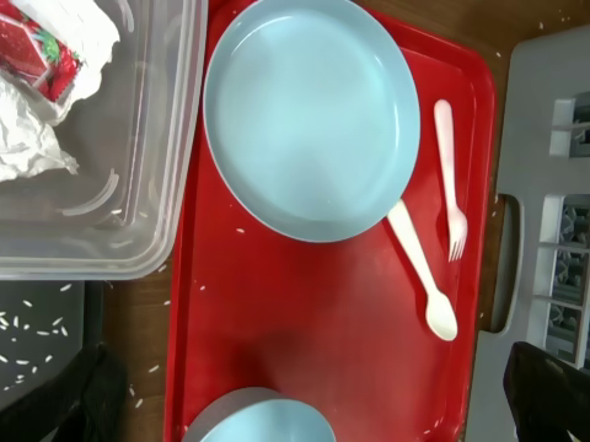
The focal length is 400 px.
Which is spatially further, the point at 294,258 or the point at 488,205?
the point at 488,205

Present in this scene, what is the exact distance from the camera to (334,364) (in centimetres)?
34.1

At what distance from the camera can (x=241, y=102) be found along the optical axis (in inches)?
11.25

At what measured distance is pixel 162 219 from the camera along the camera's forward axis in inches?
7.01

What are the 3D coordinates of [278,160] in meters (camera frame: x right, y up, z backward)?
(-0.012, 0.046, -0.302)

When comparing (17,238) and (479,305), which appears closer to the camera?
(17,238)

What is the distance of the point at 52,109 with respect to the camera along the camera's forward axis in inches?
8.86

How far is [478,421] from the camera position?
1.372 feet

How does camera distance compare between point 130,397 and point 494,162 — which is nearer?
point 130,397

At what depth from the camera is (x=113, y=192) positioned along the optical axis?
25.4 cm

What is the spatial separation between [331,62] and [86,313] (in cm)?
25.0

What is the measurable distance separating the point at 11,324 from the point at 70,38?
16.8cm

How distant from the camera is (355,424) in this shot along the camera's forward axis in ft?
1.17

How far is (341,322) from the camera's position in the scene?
340 millimetres

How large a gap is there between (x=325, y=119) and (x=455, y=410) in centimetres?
32.6

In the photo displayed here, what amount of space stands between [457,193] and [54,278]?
0.35 metres

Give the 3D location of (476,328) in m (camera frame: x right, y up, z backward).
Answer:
(0.193, -0.115, -0.414)
